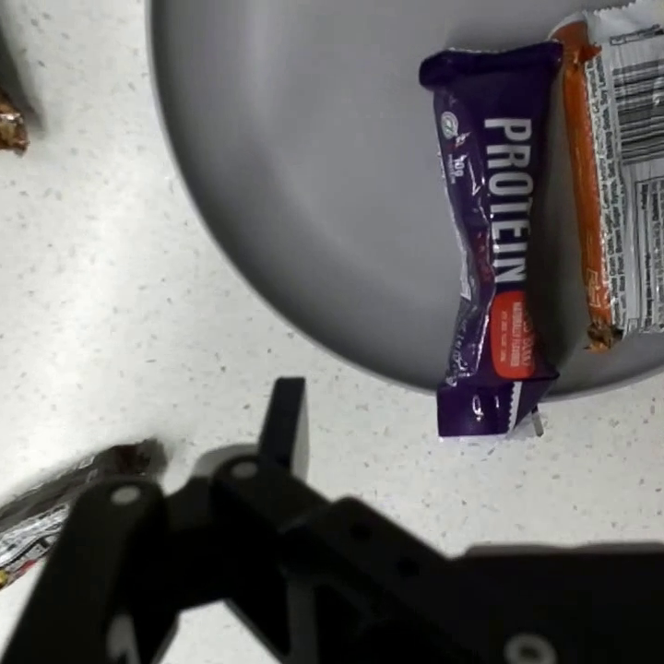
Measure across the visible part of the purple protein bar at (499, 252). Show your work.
Real span ≈ 13.5 cm
Edges: (489, 53), (509, 429)
Span in pixels = √((509 − 489)² + (429 − 53)²) = 377 px
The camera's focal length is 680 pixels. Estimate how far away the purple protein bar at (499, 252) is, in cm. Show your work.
Depth = focal length × real span ÷ span in pixels = 680 × 13.5 ÷ 377 = 24.4 cm
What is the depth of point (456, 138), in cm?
23.2
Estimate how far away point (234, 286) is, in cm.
27.3
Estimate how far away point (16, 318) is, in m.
0.28
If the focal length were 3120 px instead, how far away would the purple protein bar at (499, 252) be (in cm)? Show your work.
Depth = focal length × real span ÷ span in pixels = 3120 × 13.5 ÷ 377 = 111.7 cm
